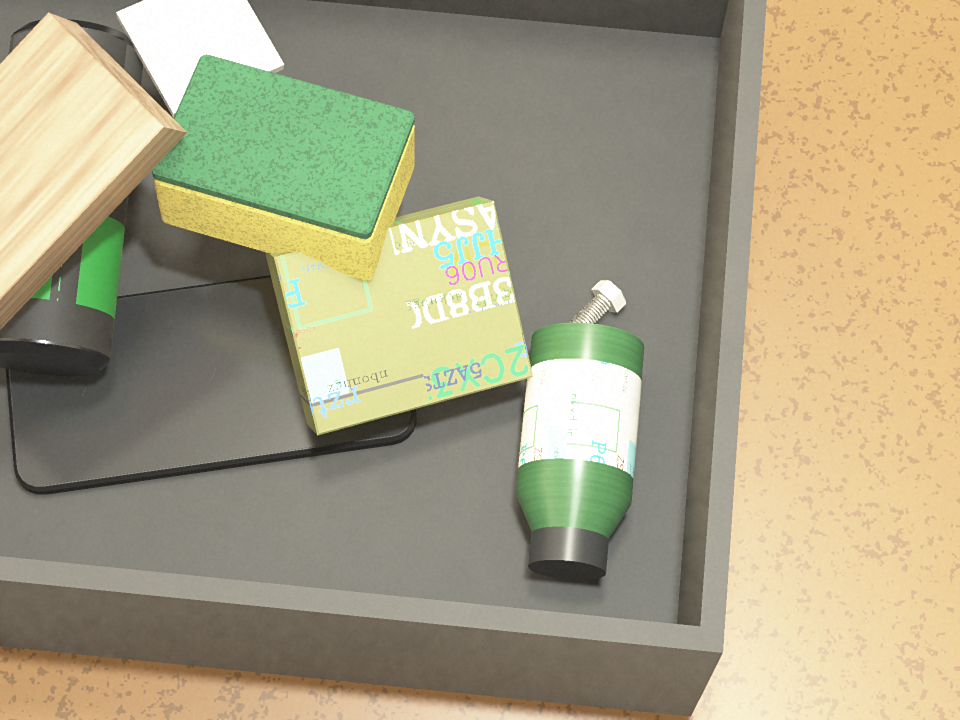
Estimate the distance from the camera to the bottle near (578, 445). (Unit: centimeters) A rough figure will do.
84

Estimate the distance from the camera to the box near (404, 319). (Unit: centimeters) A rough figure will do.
85

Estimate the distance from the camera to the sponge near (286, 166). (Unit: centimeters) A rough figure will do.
82

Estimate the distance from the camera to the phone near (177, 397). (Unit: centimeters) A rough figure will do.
89

